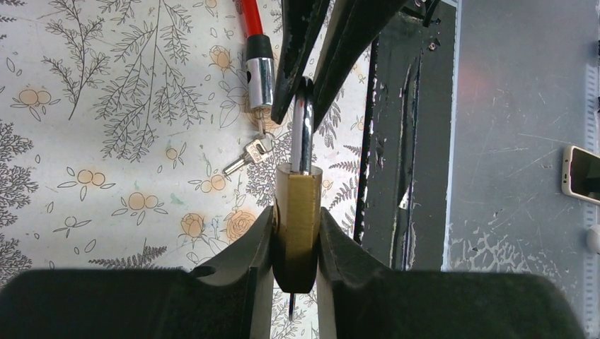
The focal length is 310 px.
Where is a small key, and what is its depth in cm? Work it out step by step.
Position in the image: (257, 150)
Endpoints: (225, 175), (271, 140)
Span in the image = sqrt((271 - 225)^2 + (175 - 140)^2) = 58 px
True span: about 5.0 cm
Distance from the camera = focal length * true span / span in the image = 310 * 5.0 / 58 = 26.7 cm
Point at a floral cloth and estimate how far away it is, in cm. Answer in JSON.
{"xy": [128, 123], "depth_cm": 22.3}
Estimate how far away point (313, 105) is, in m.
0.104
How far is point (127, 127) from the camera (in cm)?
22.2
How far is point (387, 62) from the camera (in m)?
0.335
